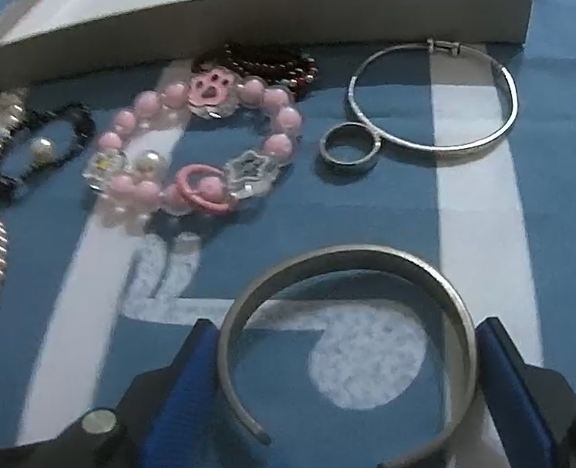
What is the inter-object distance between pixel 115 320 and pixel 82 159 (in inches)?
3.46

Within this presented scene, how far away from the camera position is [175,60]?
0.229 metres

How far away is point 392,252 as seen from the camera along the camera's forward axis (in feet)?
0.432

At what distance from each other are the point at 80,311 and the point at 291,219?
8.0 cm

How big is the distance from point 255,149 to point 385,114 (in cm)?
5.2

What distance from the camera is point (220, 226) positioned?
16.2 centimetres

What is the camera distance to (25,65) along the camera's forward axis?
9.41 inches

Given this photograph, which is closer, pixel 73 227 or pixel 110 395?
pixel 110 395

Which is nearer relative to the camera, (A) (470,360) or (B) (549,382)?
(B) (549,382)

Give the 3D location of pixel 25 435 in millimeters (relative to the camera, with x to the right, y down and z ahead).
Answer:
(-88, 66, 129)

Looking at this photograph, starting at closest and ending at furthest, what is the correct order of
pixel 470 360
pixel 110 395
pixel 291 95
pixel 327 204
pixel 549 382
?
pixel 549 382
pixel 470 360
pixel 110 395
pixel 327 204
pixel 291 95

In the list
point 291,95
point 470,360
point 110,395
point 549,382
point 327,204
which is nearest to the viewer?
point 549,382

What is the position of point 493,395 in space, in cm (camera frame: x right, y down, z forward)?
(4.6, 3.8, 9.6)

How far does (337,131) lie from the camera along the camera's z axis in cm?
17.5

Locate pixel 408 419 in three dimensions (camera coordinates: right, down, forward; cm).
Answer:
(3.0, 4.8, 11.3)

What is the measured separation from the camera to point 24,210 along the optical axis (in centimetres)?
18.8

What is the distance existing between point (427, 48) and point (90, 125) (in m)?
0.160

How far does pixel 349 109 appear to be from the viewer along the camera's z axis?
0.183m

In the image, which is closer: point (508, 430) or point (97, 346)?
point (508, 430)

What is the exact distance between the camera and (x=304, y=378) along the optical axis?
12.5 cm

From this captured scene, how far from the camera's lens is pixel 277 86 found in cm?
18.6

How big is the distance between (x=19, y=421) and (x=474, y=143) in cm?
18.7

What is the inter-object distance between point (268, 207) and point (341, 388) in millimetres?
68
